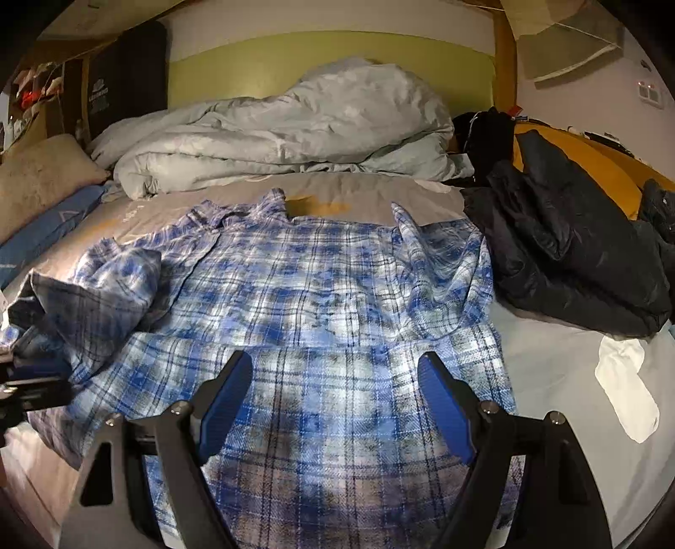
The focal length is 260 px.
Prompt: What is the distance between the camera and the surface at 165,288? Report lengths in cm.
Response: Roughly 24.8 cm.

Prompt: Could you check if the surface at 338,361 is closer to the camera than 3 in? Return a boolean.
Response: False

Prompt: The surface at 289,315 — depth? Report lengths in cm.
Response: The surface at 289,315 sits about 20.9 cm away.

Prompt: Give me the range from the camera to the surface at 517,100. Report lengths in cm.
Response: Estimated at 70.9 cm.

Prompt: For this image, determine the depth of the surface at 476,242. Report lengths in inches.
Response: It's roughly 9.4 in from the lens.

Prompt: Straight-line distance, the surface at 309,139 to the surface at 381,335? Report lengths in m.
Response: 0.546 m

